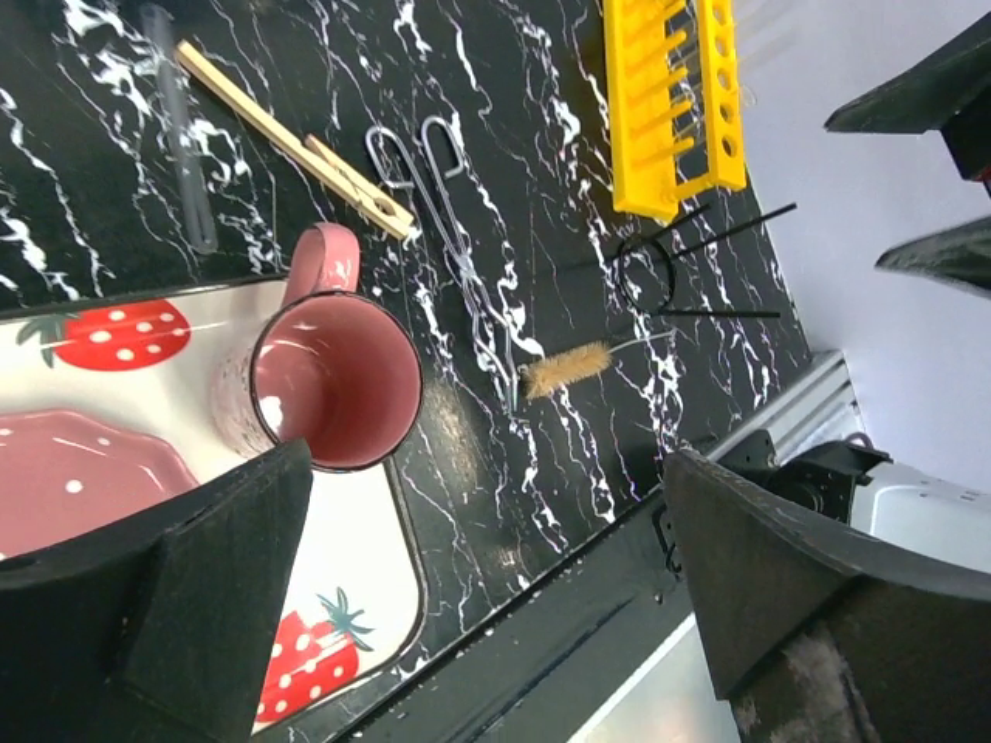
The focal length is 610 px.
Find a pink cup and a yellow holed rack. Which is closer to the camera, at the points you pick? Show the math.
Pink cup: at (329, 375), depth ~ 38.9 cm
Yellow holed rack: at (644, 109), depth ~ 58.3 cm
Comparison: 38.9 < 58.3
Closer: pink cup
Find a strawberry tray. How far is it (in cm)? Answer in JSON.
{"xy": [126, 364], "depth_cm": 34.0}
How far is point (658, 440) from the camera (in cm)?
57.9
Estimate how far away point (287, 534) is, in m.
0.129
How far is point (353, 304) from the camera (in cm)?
29.8
